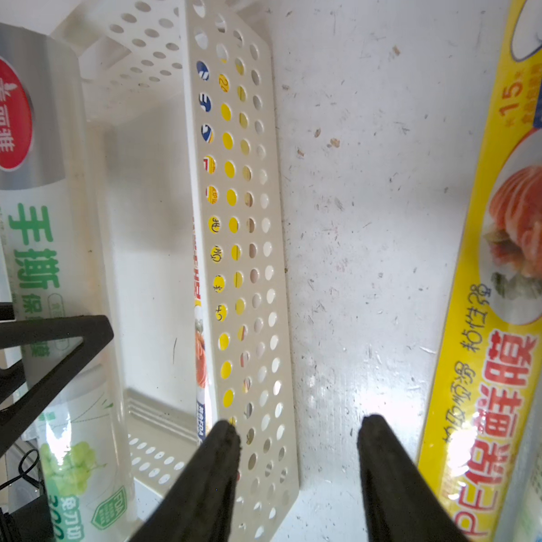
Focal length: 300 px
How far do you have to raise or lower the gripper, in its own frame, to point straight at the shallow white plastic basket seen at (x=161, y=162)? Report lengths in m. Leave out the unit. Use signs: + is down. -0.044
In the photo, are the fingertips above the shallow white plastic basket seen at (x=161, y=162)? no
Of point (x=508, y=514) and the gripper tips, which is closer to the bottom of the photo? point (x=508, y=514)
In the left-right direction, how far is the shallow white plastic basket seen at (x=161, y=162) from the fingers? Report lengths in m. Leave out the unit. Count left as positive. 0.119
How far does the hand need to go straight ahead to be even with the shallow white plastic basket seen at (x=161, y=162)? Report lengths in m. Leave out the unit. 0.219
